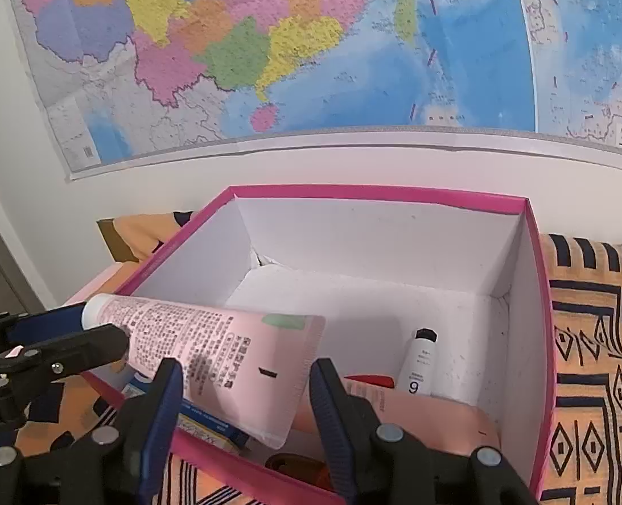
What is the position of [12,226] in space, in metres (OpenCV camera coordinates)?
(-1.106, -0.126, 0.966)

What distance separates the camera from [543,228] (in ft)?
0.94

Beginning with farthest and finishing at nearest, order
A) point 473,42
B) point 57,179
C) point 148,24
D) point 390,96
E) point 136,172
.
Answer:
point 57,179
point 136,172
point 148,24
point 390,96
point 473,42

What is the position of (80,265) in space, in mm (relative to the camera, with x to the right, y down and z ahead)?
(-629, 26, 814)

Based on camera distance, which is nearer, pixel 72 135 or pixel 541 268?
pixel 541 268

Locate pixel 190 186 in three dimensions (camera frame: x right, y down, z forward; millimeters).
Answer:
(-166, -94, 465)

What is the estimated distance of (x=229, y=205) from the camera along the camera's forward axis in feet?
1.18

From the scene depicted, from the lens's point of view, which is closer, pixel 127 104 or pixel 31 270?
pixel 127 104

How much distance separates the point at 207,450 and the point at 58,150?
69.8 cm

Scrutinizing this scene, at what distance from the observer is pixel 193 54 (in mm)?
341

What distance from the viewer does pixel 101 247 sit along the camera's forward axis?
2.284 ft

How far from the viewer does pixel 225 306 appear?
0.36m

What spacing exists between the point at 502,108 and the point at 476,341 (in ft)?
0.65

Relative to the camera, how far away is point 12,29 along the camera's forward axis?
0.41 metres

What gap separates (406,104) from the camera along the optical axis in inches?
11.43

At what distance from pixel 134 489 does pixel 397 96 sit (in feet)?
1.06

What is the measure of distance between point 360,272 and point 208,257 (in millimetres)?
154

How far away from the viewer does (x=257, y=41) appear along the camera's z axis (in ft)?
1.00

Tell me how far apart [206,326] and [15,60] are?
2.557ft

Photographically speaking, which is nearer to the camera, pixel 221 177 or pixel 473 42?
pixel 473 42

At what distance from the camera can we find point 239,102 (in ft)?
1.17

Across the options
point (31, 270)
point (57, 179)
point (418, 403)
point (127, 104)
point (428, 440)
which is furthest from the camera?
point (31, 270)

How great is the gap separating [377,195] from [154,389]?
25.0cm
